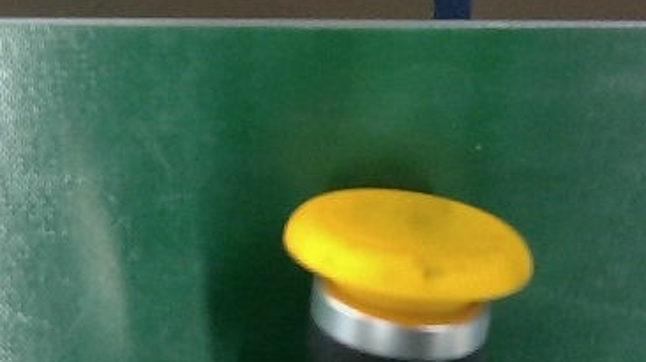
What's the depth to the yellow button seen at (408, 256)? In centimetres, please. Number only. 13.5
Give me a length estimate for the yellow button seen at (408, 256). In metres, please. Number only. 0.042
